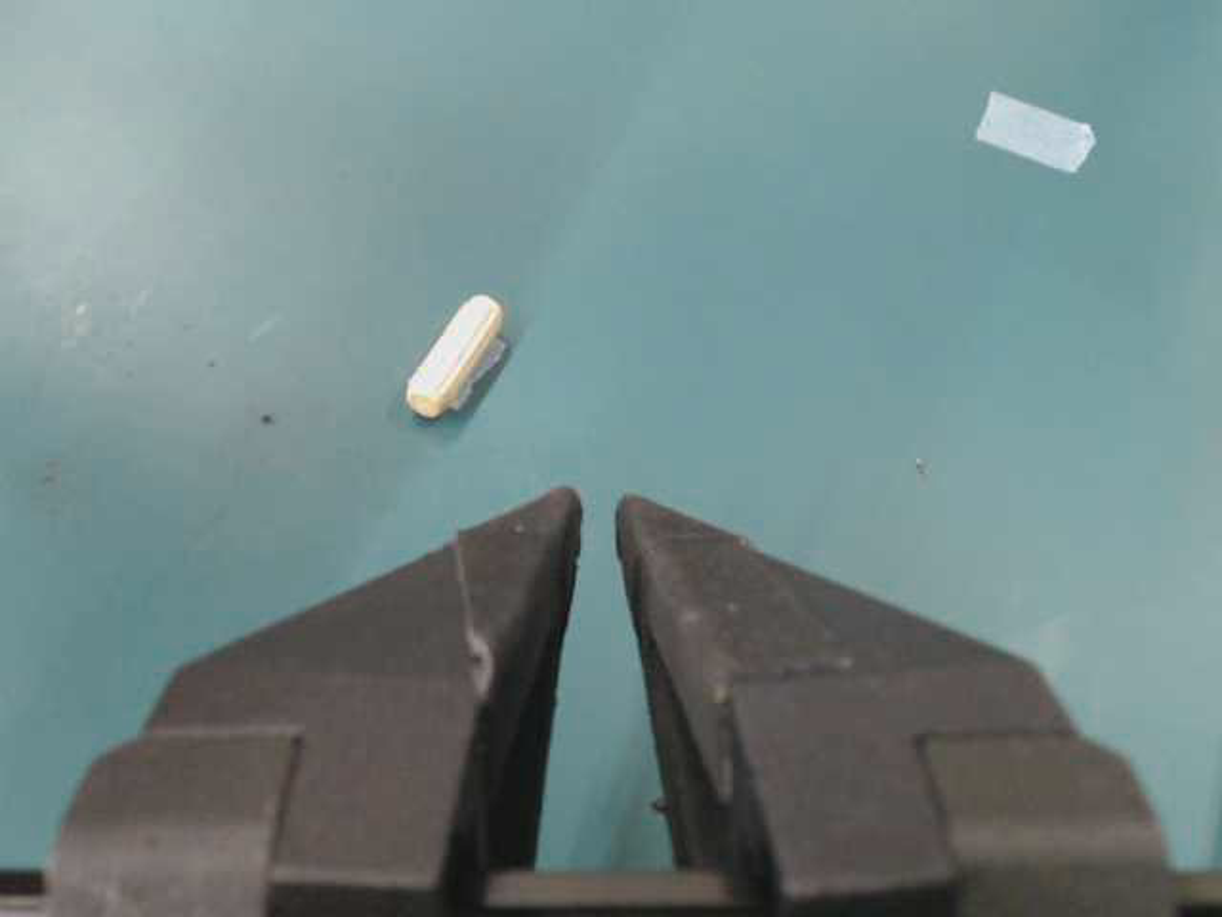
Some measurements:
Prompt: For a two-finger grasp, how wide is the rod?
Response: 0.4 inches.

